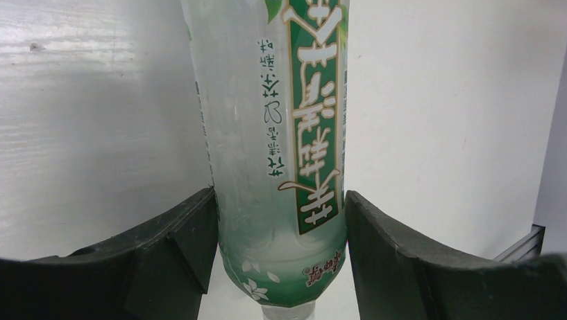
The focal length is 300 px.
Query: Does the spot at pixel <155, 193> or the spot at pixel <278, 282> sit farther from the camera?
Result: That's the spot at pixel <155, 193>.
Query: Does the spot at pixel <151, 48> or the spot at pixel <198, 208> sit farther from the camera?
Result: That's the spot at pixel <151, 48>.
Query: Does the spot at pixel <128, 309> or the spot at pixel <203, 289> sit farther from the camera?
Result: That's the spot at pixel <203, 289>.
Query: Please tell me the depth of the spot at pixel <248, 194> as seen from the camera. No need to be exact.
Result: The camera is 110 mm from the spot at pixel <248, 194>.
